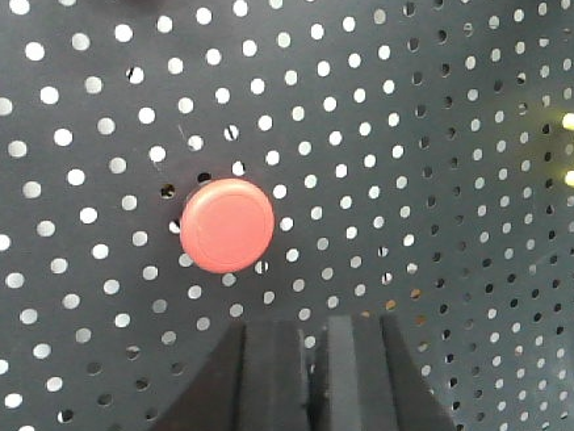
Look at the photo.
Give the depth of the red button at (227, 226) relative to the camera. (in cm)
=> I'd estimate 25.8 centimeters.
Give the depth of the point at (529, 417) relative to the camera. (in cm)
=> I'd estimate 40.0 centimeters.
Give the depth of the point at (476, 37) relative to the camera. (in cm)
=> I'd estimate 30.5 centimeters.
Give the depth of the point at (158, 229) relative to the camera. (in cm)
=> I'd estimate 26.4 centimeters.
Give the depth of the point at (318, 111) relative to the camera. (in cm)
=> I'd estimate 28.0 centimeters.
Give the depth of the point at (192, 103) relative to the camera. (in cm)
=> I'd estimate 25.5 centimeters.
